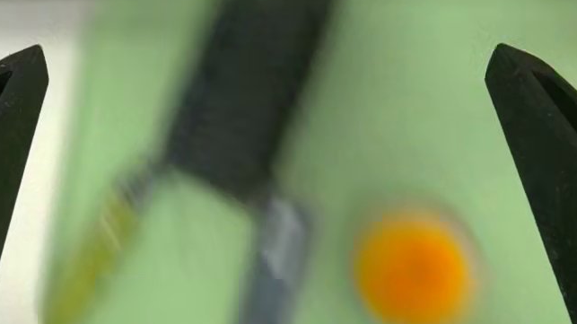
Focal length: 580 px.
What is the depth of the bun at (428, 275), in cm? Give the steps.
True size ≈ 5.6 cm
Edges: (355, 272), (470, 278)
Size in pixels = √((470 − 355)² + (278 − 272)²) = 115 px
Distance from the camera = focal length × true size / size in pixels = 580 × 5.6 / 115 = 28.2 cm
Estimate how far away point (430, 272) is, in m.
0.290
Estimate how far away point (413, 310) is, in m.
0.292
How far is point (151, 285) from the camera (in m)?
0.384
